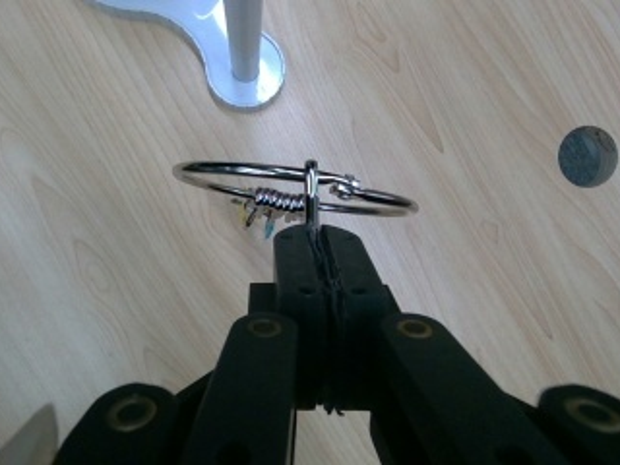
(1) Can I get the width of the dark round plug near column 588, row 154? A rough figure will do. Say it as you would aloud.
Solution: five centimetres
